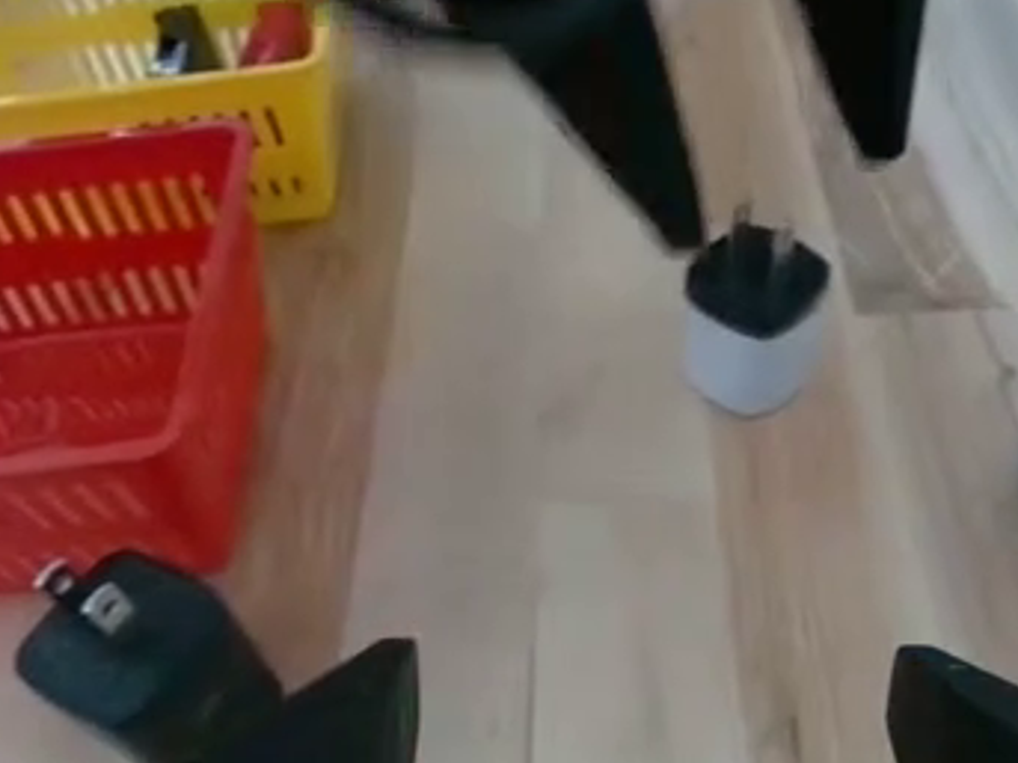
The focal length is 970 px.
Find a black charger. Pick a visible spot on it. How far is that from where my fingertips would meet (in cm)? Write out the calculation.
Where the fingertips would meet: at (665, 685), depth ≈ 10.9 cm
Black charger: at (138, 648), depth ≈ 17.5 cm
Forward = object depth − fingertip depth = 17.5 − 10.9 = 6.6 cm
Right of the fingertips ≈ -8.9 cm
Down from the fingertips ≈ 0.5 cm
Total distance = √(forward² + right² + down²) = √(6.6² + (-8.9)² + 0.5²) = 11.1 cm
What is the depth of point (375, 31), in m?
0.36
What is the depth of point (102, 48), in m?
0.35
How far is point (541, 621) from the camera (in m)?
0.22
